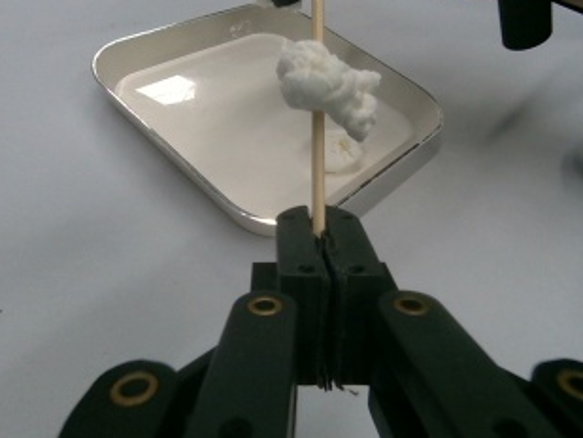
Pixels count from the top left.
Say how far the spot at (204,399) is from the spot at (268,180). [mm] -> 151
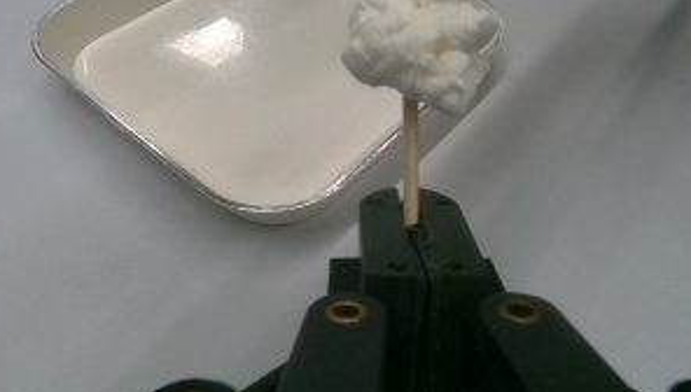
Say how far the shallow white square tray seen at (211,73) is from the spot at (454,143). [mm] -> 104
